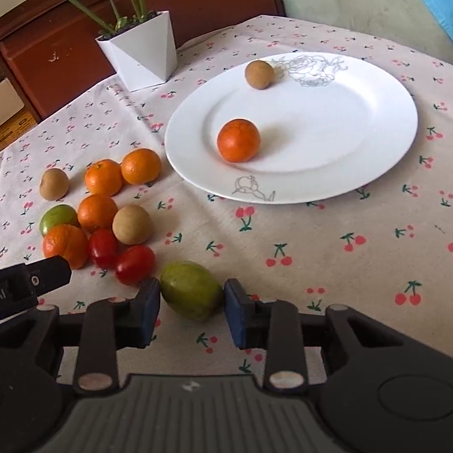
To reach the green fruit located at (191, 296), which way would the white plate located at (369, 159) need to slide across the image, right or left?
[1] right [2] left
[2] left

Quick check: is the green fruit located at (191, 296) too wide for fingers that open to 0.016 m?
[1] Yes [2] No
[1] Yes

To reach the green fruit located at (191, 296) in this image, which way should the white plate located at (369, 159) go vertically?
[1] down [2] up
[1] down

